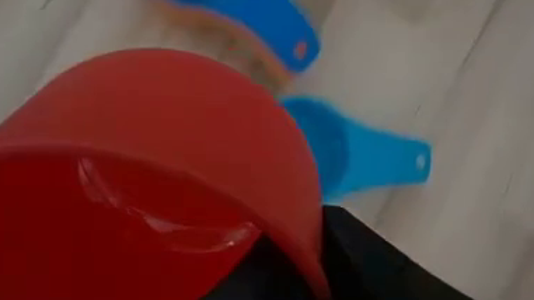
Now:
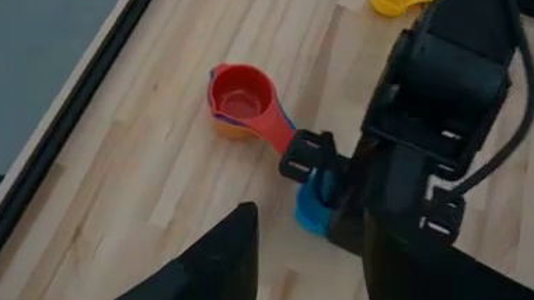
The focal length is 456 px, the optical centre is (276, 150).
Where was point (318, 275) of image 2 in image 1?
hidden
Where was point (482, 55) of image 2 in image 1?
moved
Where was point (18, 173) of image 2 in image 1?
out of view
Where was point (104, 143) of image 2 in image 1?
out of view
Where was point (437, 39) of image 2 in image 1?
moved
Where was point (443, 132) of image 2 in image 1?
moved
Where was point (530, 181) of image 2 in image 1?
out of view
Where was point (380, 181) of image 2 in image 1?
out of view
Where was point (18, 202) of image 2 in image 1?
out of view
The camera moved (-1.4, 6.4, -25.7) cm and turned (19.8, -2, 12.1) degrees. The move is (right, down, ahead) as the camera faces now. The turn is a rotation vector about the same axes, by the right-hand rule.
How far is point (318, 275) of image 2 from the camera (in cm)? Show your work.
In image 1: hidden, so can't triangulate
Depth by eye ≈ 52.5 cm
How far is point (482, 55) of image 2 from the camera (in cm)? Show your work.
In image 1: it moved, so can't triangulate
Depth by eye ≈ 29.7 cm
